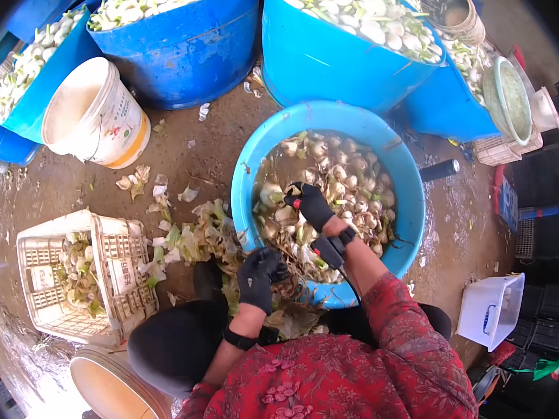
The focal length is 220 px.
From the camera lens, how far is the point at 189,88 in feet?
1.938

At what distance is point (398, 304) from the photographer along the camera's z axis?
28.1 centimetres

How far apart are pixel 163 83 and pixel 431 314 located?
37.02 inches

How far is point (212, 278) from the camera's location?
23.88 inches

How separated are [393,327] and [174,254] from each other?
0.594m

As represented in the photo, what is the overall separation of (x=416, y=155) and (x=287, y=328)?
0.833 m

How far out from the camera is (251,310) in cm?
31.3

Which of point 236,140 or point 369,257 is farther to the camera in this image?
point 236,140

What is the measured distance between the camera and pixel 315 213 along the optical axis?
16.71 inches

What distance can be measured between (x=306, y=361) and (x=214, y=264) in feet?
1.515

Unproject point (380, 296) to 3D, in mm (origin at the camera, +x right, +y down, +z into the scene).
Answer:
(177, 149, 322)

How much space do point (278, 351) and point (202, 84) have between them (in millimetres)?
762

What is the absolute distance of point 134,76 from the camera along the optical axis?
1.522 feet

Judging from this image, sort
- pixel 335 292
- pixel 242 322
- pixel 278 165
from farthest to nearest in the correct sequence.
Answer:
1. pixel 278 165
2. pixel 335 292
3. pixel 242 322

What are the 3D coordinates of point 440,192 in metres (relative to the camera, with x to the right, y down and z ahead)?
(0.716, -0.082, 0.760)

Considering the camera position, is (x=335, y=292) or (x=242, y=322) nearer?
(x=242, y=322)

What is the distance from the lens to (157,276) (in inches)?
23.75

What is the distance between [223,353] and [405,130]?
38.86 inches

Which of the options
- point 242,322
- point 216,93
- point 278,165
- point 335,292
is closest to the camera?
point 242,322

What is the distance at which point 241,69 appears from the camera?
2.200 feet

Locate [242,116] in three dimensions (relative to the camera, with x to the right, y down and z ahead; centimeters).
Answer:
(-13.1, -33.1, 71.1)

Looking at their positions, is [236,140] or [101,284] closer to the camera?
[101,284]

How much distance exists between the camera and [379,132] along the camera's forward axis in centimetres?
57.2
